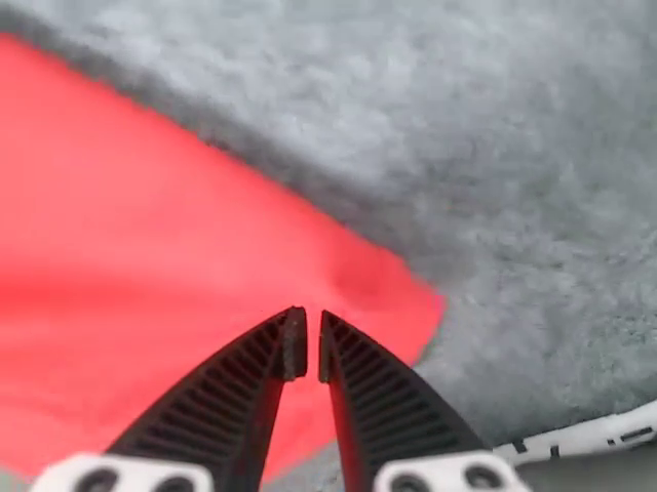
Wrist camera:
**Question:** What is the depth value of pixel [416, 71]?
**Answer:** Approximately 0.141 m.

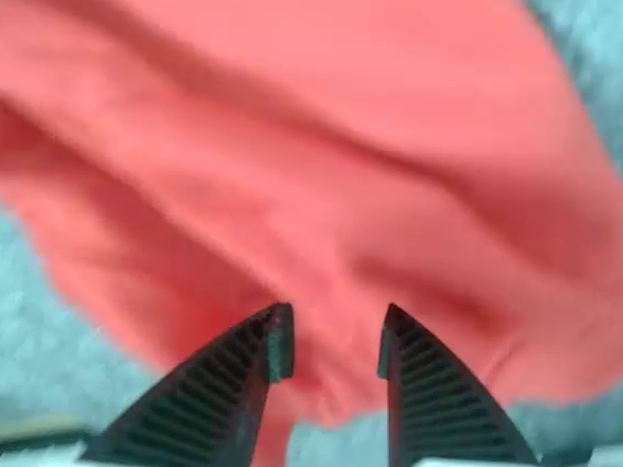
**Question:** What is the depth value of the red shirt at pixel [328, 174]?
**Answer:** Approximately 0.149 m.

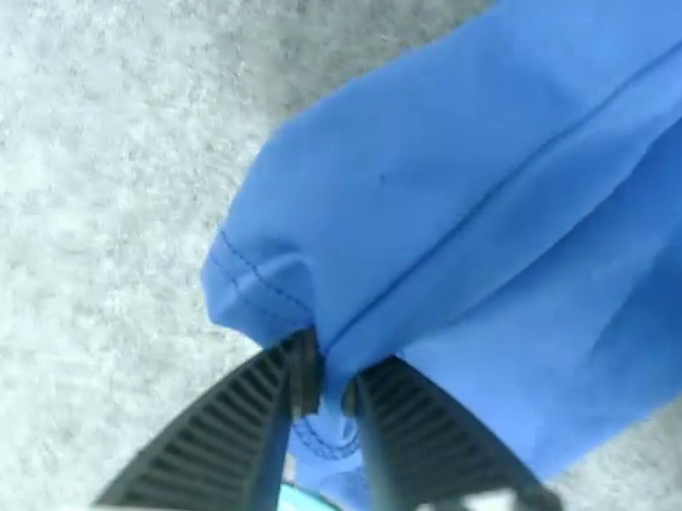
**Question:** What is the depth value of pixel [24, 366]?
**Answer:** Approximately 0.250 m.

